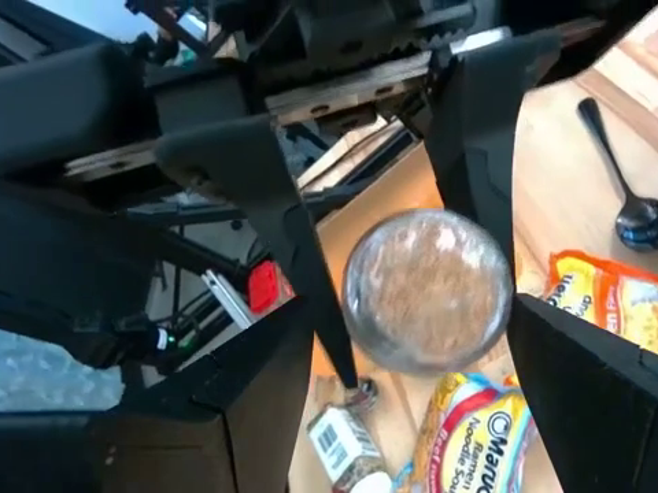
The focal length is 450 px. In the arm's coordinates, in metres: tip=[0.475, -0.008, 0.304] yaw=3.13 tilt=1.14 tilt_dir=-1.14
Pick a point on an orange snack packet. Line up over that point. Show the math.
Orange snack packet: at (606, 292)
Going straight down, the gripper lands at: (420, 318)
Offset right in the image ≈ -0.014 m, after correcting for the viewing angle (in raw pixels, the point is right of the landing spot)
Offset up in the image ≈ 0.117 m
Image right, in the arm's axes = (cos(yaw), sin(yaw)) = (cos(3.13), sin(3.13)) = (-1.000, 0.012)
Image up, in the arm's axes = (-sin(yaw), cos(yaw)) = (-0.012, -1.000)
Move = offset right · image right + offset up · image up = -0.014 · (-1.000, 0.012) + 0.117 · (-0.012, -1.000) = (0.013, -0.117) m
New position = tip + move = (0.475, -0.008) + (0.013, -0.117) = (0.488, -0.125) m
Length of the move = √(0.013² + (-0.117)²) = 0.118 m
Lined up before the move (within 0.02 m)? 0.118 ≥ 0.02, so no
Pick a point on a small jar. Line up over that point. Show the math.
Small jar: at (350, 456)
Going straight down, the gripper lands at: (420, 318)
Offset right in the image ≈ -0.275 m
Offset up in the image ≈ 0.027 m, after correcting for the viewing angle (in raw pixels, the point is below the landing spot)
Image right, in the arm's axes = (cos(yaw), sin(yaw)) = (cos(3.13), sin(3.13)) = (-1.000, 0.012)
Image up, in the arm's axes = (-sin(yaw), cos(yaw)) = (-0.012, -1.000)
Move = offset right · image right + offset up · image up = -0.275 · (-1.000, 0.012) + 0.027 · (-0.012, -1.000) = (0.275, -0.030) m
New position = tip + move = (0.475, -0.008) + (0.275, -0.030) = (0.750, -0.038) m
Length of the move = √(0.275² + (-0.030)²) = 0.277 m
Lined up before the move (within 0.02 m)? 0.277 ≥ 0.02, so no
